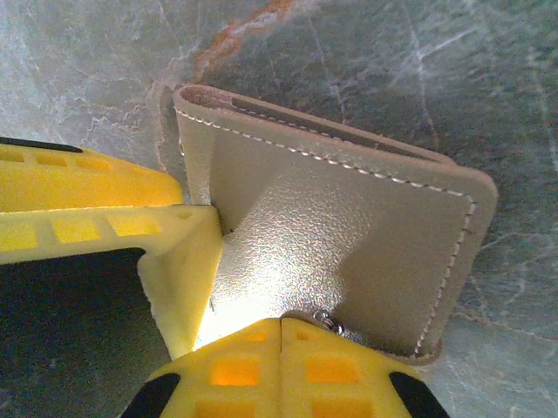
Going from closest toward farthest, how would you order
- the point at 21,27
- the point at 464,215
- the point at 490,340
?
the point at 464,215
the point at 490,340
the point at 21,27

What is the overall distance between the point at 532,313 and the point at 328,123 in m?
0.062

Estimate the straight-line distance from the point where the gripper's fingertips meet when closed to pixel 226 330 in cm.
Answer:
4.5

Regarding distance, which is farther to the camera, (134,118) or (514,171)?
(134,118)

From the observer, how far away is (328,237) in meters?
0.079

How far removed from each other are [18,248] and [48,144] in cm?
6.4

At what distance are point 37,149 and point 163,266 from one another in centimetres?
7.1

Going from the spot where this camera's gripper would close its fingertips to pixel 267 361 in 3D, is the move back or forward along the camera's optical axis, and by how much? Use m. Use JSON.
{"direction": "back", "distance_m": 0.025}

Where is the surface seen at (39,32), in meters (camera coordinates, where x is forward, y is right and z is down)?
(0.135, -0.097, -0.069)

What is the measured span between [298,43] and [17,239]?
68 millimetres

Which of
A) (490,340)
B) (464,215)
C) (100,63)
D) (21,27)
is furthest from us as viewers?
(21,27)

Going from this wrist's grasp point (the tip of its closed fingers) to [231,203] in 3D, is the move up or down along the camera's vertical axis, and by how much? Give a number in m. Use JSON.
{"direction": "up", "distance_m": 0.036}

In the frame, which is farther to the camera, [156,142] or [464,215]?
[156,142]

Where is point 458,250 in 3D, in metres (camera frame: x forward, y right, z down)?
(0.064, 0.033, 0.008)

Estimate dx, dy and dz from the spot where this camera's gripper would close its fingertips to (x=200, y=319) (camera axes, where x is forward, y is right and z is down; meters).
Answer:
(-0.006, -0.021, -0.006)

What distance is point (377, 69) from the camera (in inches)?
2.63

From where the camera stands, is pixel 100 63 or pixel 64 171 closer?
pixel 64 171

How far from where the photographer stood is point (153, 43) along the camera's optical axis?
100mm

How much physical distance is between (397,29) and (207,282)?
72 millimetres

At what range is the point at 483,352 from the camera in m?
0.087

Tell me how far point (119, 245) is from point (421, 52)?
0.223 feet

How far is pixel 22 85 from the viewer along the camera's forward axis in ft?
0.563

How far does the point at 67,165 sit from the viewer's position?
104 mm

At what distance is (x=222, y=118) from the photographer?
0.079 m

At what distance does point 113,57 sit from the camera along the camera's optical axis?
11.5 cm

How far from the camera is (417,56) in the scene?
2.42 inches

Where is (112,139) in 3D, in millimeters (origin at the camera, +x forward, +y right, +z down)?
(145, -73, -29)
